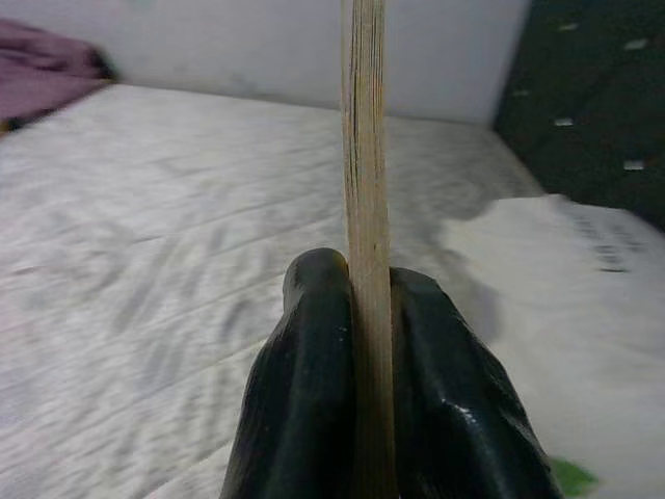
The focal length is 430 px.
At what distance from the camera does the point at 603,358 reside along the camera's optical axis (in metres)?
0.423

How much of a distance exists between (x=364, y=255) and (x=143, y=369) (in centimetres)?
50.7

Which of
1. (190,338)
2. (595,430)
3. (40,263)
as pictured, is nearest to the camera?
(595,430)

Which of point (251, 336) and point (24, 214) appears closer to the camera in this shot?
point (251, 336)

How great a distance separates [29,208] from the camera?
0.760m

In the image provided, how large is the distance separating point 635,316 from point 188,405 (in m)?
0.496

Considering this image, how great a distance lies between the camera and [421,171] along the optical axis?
3.479 feet

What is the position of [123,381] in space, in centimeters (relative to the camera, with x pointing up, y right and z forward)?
(-15.5, -24.7, 49.2)

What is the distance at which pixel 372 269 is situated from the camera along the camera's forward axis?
81mm

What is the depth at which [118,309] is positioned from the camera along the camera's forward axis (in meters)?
0.582

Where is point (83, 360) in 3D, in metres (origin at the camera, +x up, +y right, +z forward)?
(-0.135, -0.303, 0.509)

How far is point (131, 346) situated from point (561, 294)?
533 mm

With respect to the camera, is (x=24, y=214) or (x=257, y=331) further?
(x=24, y=214)

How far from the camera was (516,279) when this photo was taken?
21.84 inches

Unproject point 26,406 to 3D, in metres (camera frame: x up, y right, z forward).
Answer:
(-0.171, -0.332, 0.455)

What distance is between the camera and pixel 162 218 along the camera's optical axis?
77.1cm

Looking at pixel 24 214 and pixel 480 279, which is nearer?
pixel 480 279

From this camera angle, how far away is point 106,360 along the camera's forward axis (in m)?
0.512

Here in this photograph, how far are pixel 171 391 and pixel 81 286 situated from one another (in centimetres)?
24.4

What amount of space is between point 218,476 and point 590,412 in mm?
364

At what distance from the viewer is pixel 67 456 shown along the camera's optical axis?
0.418 metres

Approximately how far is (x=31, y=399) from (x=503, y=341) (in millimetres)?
541

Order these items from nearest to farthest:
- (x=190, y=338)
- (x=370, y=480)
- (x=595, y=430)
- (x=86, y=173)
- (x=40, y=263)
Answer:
(x=370, y=480), (x=595, y=430), (x=190, y=338), (x=40, y=263), (x=86, y=173)
